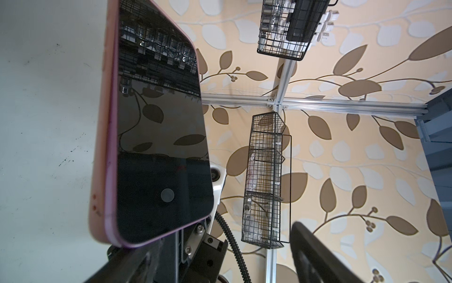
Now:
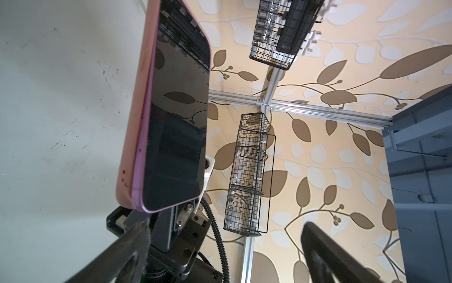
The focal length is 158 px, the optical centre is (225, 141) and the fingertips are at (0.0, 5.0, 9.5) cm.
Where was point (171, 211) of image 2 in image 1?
[176, 240]
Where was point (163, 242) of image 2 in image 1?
[169, 279]
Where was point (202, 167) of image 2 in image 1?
[209, 181]
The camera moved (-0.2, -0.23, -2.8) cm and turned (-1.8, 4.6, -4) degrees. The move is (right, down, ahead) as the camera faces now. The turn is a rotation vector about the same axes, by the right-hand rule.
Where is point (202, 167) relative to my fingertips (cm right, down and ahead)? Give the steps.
Match in image 1: (209, 181)
Lens distortion: small
With the camera's turn undone = (209, 181) rotated by (1.8, -4.6, 4) degrees = (194, 175)
Disparity in x = 194 - 202 = -8 px, too small to triangulate
Depth ≈ 15.0 cm
Right of the camera ≈ -2.2 cm
Down from the camera ≈ 2.3 cm
From the fingertips = (right, down, depth) - fingertips = (-2.2, 2.3, 15.0) - (0.0, 5.0, 9.5) = (-2.2, -2.7, 5.5) cm
Between the fingers? no
